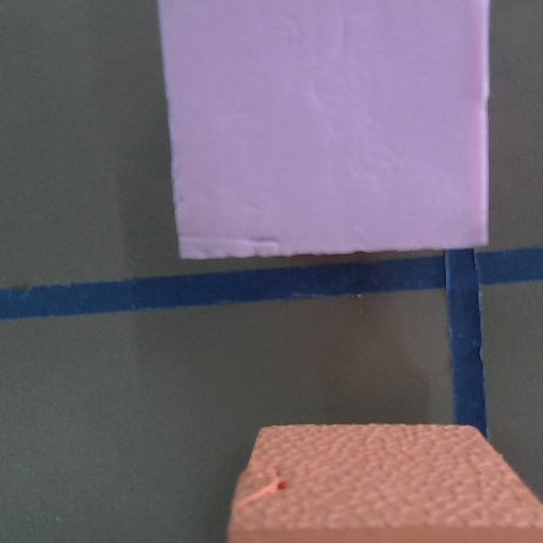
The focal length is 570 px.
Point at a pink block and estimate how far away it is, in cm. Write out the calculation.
Location: (327, 73)
Endpoints: (168, 105), (485, 105)
Size in the image = 485 − 168 = 317 px
Physical size ≈ 6.1 cm
Depth = focal length × physical size / size in the image = 570 × 6.1 / 317 = 11.0 cm
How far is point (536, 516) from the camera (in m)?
0.104
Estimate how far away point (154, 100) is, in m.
0.170
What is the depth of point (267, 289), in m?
0.175
